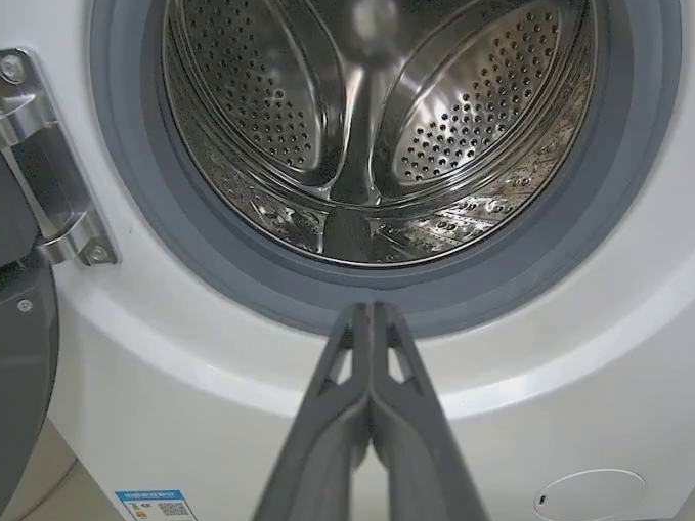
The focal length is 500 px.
Input: Identify the one closer to the camera: the spot at <47, 495> or the spot at <283, 171>.
Output: the spot at <283, 171>
Input: From the camera's point of view, which is nearer: the spot at <259, 345> or the spot at <285, 189>?
Output: the spot at <259, 345>
Input: Of the spot at <592, 244> and the spot at <103, 451>, which is a longer way from the camera?
Output: the spot at <103, 451>
Input: i need the depth for the spot at <233, 335>
Output: 41.0 centimetres
Input: how far away is the spot at <259, 345> from the spot at <285, 189>
Output: 17.5 centimetres
